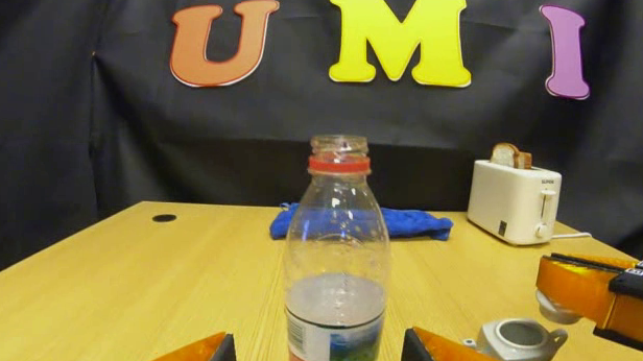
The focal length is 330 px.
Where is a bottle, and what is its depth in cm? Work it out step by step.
Position in the image: (336, 289)
Endpoints: (284, 281), (388, 281)
Apparent size = 388 - 284 = 104 px
Physical size ≈ 5.4 cm
Depth = focal length · physical size / apparent size = 330 · 5.4 / 104 = 17.1 cm
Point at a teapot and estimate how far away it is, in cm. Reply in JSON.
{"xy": [518, 341], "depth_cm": 19.9}
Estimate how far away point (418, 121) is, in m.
0.706
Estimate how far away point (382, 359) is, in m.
0.266
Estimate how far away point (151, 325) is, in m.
0.292
